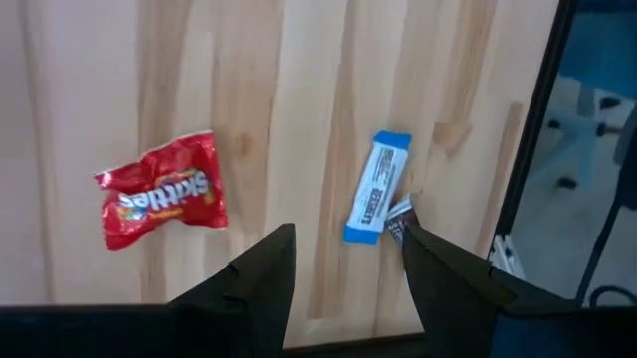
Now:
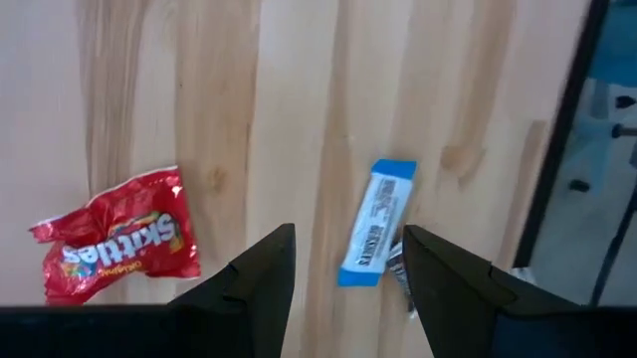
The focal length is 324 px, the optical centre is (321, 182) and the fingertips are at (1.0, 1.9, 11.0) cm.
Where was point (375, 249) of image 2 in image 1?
[376, 209]
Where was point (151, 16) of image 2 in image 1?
[196, 5]
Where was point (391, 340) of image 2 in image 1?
[388, 296]
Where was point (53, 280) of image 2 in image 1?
[110, 221]
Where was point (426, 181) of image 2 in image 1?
[419, 152]
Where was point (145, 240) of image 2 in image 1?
[186, 190]
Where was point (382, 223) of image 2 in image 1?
[382, 187]
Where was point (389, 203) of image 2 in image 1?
[388, 169]
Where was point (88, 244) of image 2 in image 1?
[140, 191]
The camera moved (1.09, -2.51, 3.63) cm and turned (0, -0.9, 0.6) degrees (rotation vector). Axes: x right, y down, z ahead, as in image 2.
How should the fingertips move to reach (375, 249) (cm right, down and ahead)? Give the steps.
Match in image 1: (376, 209)
Lens distortion: small
With the camera's turn undone = (376, 209) rotated by (0, 0.9, -0.6) degrees = (382, 208)
Parallax in y = 208 - 249 = -41 px
Pixels from centre = 208 - 182 = 26 px
Depth = (focal length * move down - pixels from centre * move ahead) / parallax = (324 * (-2.51) - 26 * 3.63) / (-41) = (-813.24 - 94.38) / (-41) = -907.62 / (-41) = 22.1 cm
Right of the camera = (x - centre x) * depth / focal length = (375 - 321) * 22.1 / 324 = 3.7 cm
Down from the camera = (y - centre y) * depth / focal length = (249 - 182) * 22.1 / 324 = 4.6 cm
From the fingertips = (right, down, depth) - fingertips = (3.7, 4.6, 22.1) - (1.0, 1.9, 11.0) = (2.7, 2.7, 11.1) cm
Would closing now pinch that exact spot? no
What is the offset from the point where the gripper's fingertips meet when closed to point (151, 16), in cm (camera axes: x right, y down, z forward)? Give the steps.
Match in image 1: (196, 5)
Lens distortion: small
With the camera's turn undone = (196, 5) rotated by (0, 0.9, -0.6) degrees = (200, 7)
Parallax in x = 200 - 151 = 49 px
Pixels from centre = 200 - 321 = -121 px
Depth = (focal length * move right - pixels from centre * move ahead) / parallax = (324 * 1.09 - (-121) * 3.63) / 49 = (353.16 - (-439.23)) / 49 = 792.39 / 49 = 16.2 cm
Right of the camera = (x - centre x) * depth / focal length = (151 - 321) * 16.2 / 324 = -8.5 cm
Down from the camera = (y - centre y) * depth / focal length = (16 - 182) * 16.2 / 324 = -8.3 cm
From the fingertips = (right, down, depth) - fingertips = (-8.5, -8.3, 16.2) - (1.0, 1.9, 11.0) = (-9.5, -10.2, 5.2) cm
Would closing now pinch that exact spot? no
